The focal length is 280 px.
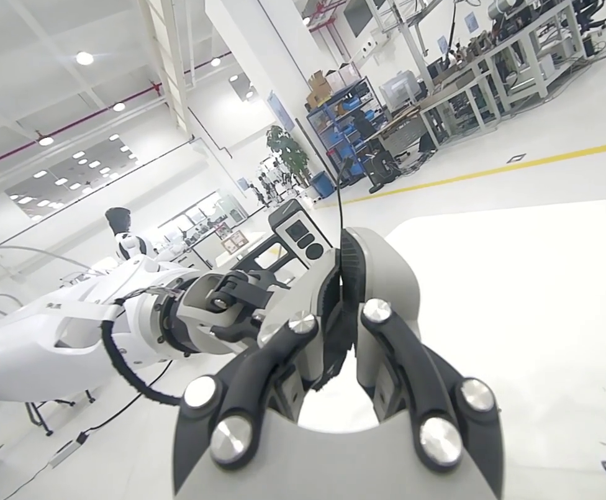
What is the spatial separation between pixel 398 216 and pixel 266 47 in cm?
351.2

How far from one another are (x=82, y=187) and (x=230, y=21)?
4749mm

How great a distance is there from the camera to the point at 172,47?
5.487 meters

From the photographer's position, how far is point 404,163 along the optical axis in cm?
404.4

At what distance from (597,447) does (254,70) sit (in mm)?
5375

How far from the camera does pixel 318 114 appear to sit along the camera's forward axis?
441.8 centimetres

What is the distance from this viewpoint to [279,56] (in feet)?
14.288

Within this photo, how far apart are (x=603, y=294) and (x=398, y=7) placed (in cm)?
492.4

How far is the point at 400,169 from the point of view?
3.882 meters

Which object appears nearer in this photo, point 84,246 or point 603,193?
point 603,193

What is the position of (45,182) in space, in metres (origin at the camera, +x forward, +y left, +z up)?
(6.398, 5.136, 1.378)

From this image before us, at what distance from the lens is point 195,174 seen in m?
6.970

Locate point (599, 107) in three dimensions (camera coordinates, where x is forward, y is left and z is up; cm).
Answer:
(196.6, -248.4, 119.3)

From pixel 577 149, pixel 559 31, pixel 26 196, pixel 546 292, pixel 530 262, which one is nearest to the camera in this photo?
pixel 546 292

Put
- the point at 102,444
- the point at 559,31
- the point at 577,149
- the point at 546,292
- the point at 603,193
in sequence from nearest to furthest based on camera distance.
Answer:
the point at 546,292, the point at 603,193, the point at 577,149, the point at 102,444, the point at 559,31

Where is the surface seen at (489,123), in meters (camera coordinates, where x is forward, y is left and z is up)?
(3.299, -2.476, 1.679)

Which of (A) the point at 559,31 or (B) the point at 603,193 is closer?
(B) the point at 603,193

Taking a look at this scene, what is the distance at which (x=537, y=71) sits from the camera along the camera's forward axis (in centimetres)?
272.4

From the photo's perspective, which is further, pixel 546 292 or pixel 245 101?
pixel 245 101

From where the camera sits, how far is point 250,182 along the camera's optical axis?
22.303 ft

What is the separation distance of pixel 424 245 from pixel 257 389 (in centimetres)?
60.0

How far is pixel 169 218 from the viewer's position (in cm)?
676.0

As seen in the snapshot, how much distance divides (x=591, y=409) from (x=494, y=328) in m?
0.123
